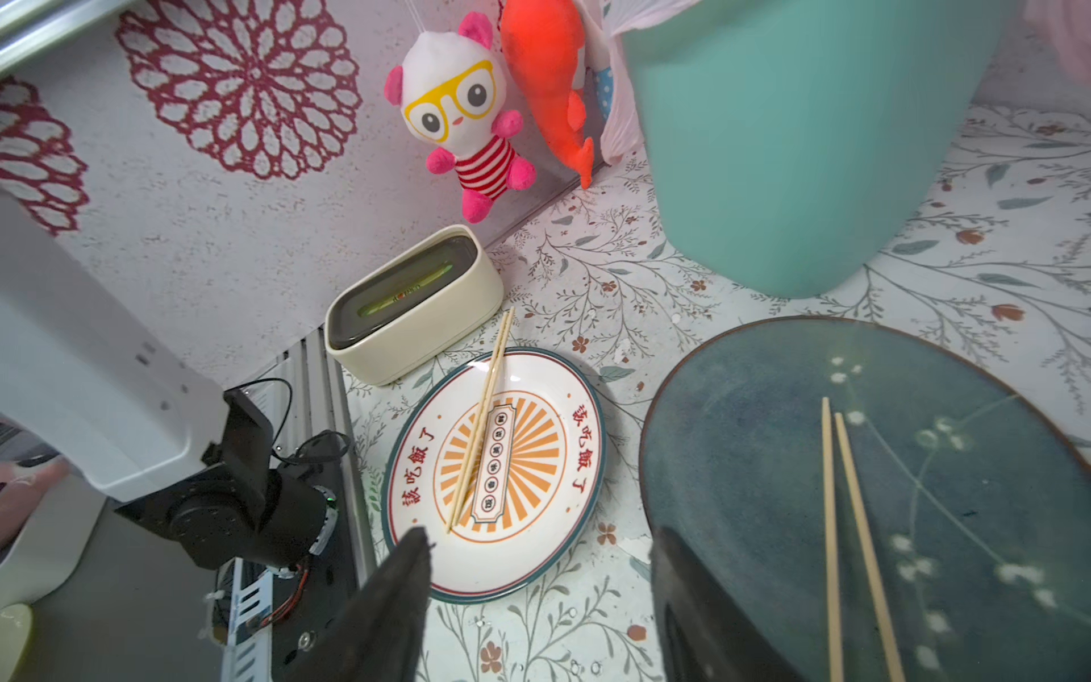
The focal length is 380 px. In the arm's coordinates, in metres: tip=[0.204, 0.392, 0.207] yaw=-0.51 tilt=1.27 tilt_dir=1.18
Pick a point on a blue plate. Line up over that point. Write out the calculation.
Blue plate: at (975, 486)
Spot straight below the gripper: (659, 657)
Gap right in the picture ~ 0.183 m
Gap up in the picture ~ 0.061 m
Picture right, in the arm's axes = (cos(yaw), sin(yaw)) = (cos(-0.51), sin(-0.51)) = (0.873, -0.488)
Picture up, in the arm's axes = (-sin(yaw), cos(yaw)) = (0.488, 0.873)
Move = gap right * picture right + gap up * picture up = 0.183 * (0.873, -0.488) + 0.061 * (0.488, 0.873) = (0.190, -0.036) m
New position = tip + move = (0.204, 0.392) + (0.190, -0.036) = (0.394, 0.356) m
Distance to move = sqrt(0.190**2 + (-0.036)**2) = 0.193 m
Lined up before moving (within 0.02 m)? 0.193 >= 0.02, so no
